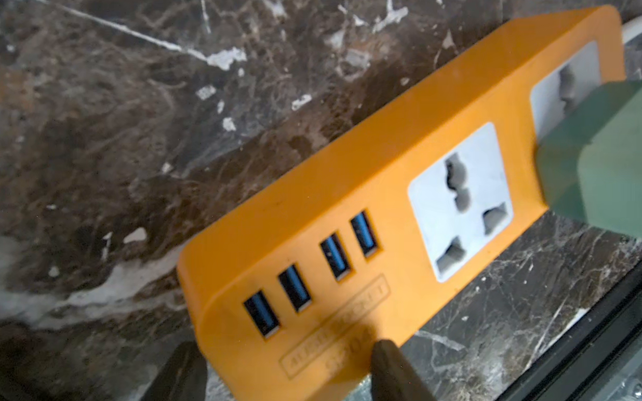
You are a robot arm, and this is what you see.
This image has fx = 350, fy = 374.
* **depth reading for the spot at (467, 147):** 10.1 cm
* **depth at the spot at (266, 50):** 9.7 cm
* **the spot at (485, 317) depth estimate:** 18.0 cm
